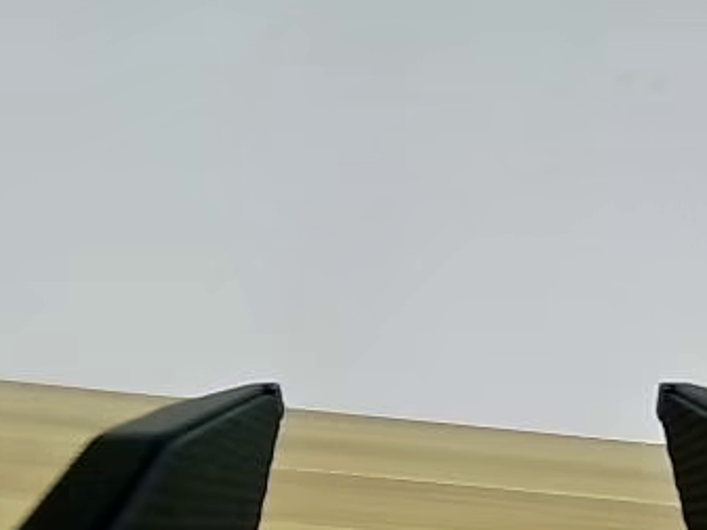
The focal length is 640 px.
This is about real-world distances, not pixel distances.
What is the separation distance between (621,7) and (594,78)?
2.91 inches

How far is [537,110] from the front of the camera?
66.8 centimetres

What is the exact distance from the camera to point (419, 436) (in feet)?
2.124

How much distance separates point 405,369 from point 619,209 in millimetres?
292

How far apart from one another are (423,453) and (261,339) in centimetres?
24.1

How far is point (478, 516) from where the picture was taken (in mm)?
436

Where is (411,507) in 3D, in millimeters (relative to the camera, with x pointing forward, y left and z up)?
(453, -41, -178)

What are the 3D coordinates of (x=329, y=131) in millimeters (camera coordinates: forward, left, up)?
(714, 22, 139)

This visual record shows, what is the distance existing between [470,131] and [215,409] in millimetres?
634

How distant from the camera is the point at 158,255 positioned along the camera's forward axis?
756 mm

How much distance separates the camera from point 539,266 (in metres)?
0.672

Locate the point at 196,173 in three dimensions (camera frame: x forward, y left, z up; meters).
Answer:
(0.744, 0.162, 0.095)

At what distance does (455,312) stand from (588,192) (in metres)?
0.192

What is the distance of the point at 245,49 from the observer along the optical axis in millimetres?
731

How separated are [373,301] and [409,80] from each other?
23.6cm

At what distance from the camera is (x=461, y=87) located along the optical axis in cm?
68.5

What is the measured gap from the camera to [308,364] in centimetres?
72.9

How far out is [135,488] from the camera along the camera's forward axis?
68 mm
